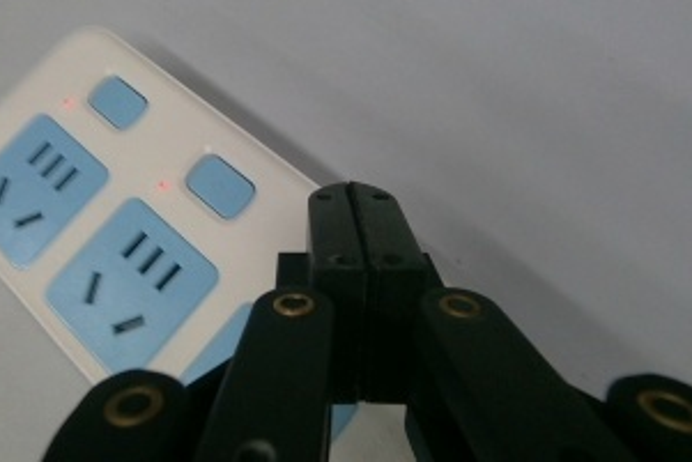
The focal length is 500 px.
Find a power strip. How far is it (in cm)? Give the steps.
Position in the image: (86, 244)
Edges: (38, 321), (202, 102)
Apparent size = sqrt((202 - 38)**2 + (321 - 102)**2) = 274 px
True size ~ 6.9 cm
Distance from the camera = focal length * true size / apparent size = 500 * 6.9 / 274 = 12.6 cm
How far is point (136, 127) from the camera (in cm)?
13.7
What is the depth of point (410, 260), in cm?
7.7
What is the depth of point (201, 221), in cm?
12.4
